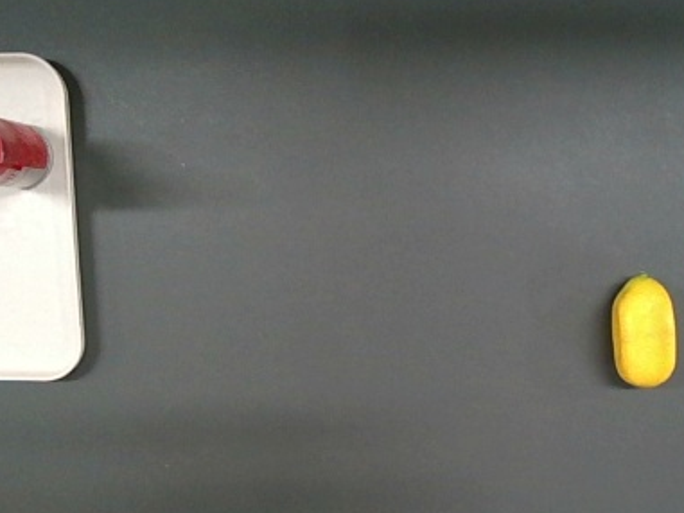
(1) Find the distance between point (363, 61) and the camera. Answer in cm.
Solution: 56.1
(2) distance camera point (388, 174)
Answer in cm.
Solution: 56.2
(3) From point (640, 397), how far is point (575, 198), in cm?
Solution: 17.2
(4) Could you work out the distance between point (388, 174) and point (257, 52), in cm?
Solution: 14.0
